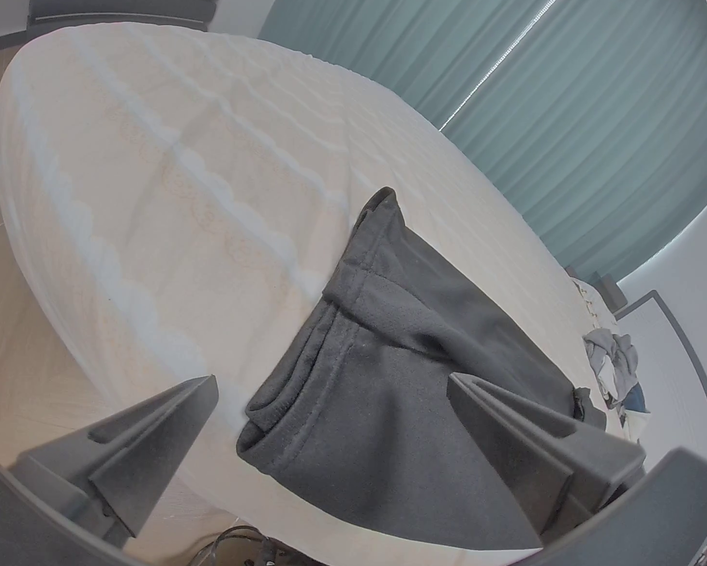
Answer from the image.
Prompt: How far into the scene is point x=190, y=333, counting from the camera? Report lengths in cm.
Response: 9.4 cm.

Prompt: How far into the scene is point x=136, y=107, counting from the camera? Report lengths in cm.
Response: 11.6 cm.

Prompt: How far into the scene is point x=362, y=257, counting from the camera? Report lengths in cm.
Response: 16.5 cm.

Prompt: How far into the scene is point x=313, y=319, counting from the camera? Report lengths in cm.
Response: 12.9 cm.

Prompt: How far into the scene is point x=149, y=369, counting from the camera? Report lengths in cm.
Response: 8.2 cm.

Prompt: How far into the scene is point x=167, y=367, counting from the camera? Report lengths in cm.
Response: 8.5 cm.

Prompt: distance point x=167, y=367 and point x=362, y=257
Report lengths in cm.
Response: 12.6 cm.

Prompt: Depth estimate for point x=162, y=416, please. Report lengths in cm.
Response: 5.7 cm.

